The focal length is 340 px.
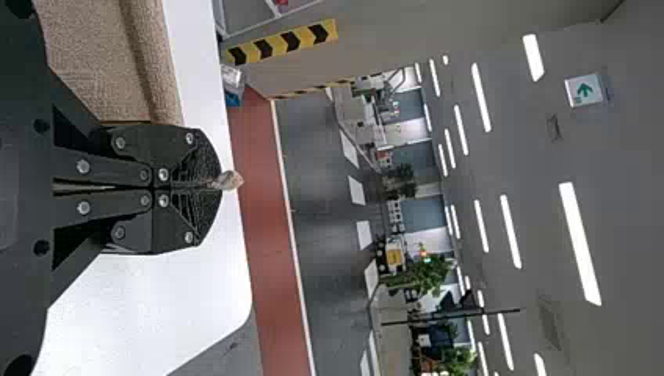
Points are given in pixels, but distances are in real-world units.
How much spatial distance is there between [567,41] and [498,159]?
3051mm

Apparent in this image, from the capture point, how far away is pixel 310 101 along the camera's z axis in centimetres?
492.6

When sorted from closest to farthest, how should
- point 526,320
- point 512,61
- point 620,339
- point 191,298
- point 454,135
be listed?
point 191,298 < point 620,339 < point 512,61 < point 526,320 < point 454,135

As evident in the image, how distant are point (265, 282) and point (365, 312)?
12.571ft

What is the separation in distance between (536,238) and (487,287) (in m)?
4.722

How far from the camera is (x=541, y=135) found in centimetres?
399.8

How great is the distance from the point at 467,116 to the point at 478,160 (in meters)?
1.046

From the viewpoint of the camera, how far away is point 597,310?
3447mm

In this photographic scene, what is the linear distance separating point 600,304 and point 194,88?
420.9 cm

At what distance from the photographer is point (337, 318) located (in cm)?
405.9

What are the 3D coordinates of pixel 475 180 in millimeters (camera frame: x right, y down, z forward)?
(3301, -135, 8109)

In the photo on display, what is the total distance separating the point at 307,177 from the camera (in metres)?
3.980

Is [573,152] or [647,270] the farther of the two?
[573,152]

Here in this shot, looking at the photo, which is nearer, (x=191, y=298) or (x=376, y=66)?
(x=191, y=298)

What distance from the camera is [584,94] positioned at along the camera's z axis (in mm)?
2621

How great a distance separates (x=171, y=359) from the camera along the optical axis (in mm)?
306

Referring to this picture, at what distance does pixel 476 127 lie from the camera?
7.077 meters

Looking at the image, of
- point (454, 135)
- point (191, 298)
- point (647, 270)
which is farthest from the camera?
point (454, 135)

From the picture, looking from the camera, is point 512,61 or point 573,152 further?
point 512,61

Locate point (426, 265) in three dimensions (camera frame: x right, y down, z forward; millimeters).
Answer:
(2336, 2059, 8859)

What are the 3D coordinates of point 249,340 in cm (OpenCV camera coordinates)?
(-52.0, 91.8, 201.5)

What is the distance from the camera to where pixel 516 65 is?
4.317m

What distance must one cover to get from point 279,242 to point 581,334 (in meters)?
3.715
